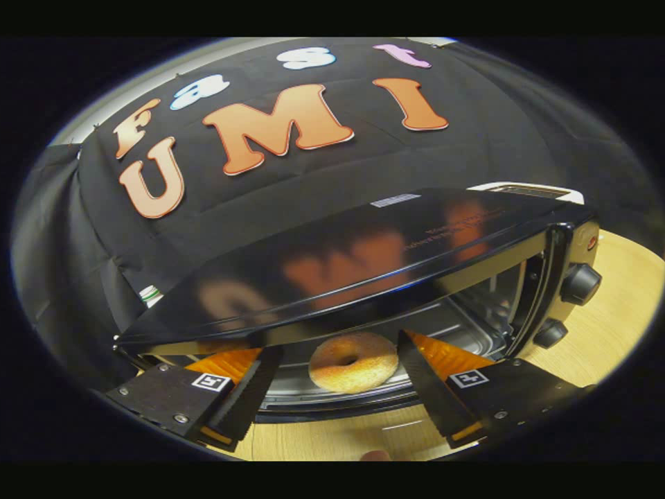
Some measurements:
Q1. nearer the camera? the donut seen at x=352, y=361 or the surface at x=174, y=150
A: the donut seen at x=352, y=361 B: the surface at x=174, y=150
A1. A

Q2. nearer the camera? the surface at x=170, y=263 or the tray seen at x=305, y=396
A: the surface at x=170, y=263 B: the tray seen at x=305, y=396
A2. B

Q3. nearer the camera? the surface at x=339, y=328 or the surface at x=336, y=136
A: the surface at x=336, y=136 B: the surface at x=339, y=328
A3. B

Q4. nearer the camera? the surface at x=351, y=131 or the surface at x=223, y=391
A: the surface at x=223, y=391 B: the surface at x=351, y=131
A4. A

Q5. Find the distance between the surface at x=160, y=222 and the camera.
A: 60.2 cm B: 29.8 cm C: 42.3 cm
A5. A

